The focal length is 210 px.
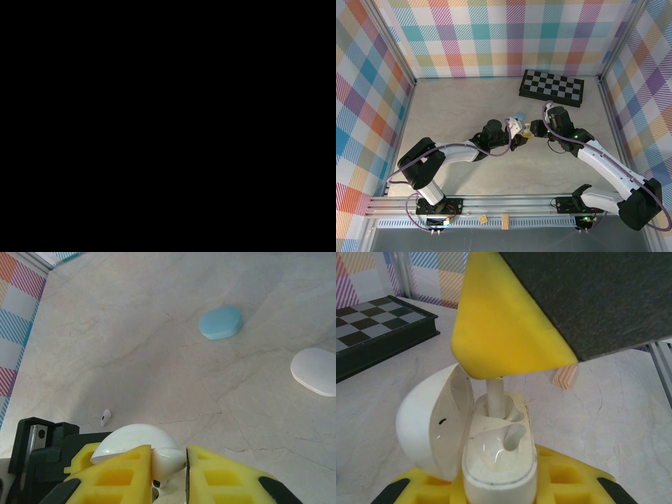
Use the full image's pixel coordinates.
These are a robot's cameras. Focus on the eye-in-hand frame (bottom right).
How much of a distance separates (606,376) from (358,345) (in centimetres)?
45.2

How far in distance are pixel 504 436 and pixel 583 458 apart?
241 mm

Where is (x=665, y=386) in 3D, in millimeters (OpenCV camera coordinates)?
(313, 15, 389)

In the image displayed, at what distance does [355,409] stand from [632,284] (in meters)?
0.355

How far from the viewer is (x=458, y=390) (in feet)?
0.233

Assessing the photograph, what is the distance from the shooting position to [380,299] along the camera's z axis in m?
0.493

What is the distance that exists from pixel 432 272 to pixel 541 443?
1.985 ft

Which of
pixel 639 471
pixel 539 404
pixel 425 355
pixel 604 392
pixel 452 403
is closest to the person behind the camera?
pixel 452 403

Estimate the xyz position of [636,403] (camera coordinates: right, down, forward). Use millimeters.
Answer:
(229, 42, 346)

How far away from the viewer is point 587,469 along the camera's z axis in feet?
0.211

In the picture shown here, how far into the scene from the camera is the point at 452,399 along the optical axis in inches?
2.49

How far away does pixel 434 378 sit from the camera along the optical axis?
0.064 meters

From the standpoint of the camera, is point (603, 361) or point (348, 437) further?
point (603, 361)

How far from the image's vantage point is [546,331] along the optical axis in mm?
43

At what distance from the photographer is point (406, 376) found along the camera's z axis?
0.355 meters

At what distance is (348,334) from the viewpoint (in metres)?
0.368

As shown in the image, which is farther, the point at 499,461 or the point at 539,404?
the point at 539,404
